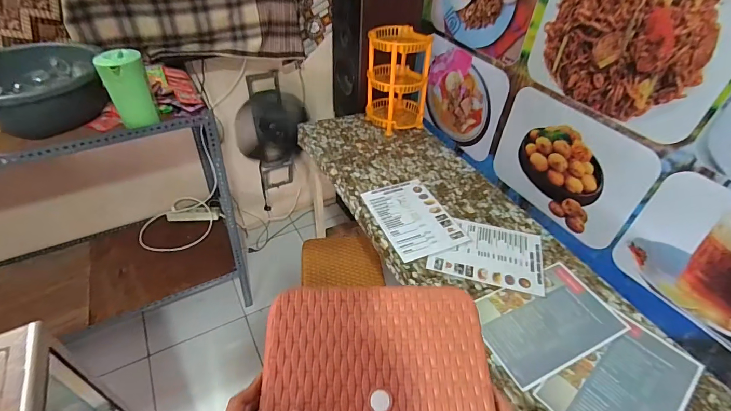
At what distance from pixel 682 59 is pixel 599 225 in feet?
1.86

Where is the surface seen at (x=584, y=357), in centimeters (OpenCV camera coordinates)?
(47.3, 32.8, 81.2)

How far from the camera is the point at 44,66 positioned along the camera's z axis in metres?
1.13

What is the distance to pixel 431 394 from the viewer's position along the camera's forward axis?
45.4 centimetres

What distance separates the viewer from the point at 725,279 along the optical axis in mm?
1048

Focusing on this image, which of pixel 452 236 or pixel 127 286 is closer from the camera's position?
pixel 452 236

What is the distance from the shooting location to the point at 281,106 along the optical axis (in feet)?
5.91

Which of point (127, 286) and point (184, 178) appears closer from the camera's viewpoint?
point (127, 286)

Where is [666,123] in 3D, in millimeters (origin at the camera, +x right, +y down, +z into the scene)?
(839, -229, 1047)

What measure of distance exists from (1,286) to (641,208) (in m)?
2.46

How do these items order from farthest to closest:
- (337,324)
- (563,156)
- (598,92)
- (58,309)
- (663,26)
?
(58,309)
(563,156)
(598,92)
(663,26)
(337,324)

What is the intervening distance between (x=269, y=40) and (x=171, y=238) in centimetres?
99.0

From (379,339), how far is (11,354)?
468mm

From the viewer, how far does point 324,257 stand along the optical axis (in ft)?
4.54

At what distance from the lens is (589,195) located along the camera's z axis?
1321mm

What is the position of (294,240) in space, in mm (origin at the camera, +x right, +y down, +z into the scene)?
(-407, 200, 2144)

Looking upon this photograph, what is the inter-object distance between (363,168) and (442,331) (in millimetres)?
854

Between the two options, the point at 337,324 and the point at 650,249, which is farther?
the point at 650,249

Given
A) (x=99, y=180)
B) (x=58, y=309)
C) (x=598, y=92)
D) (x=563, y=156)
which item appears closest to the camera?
(x=598, y=92)

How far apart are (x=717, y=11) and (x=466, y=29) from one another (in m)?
0.85

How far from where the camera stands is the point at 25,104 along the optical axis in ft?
3.20

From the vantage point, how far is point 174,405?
148.7 centimetres

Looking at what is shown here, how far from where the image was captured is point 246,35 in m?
1.46
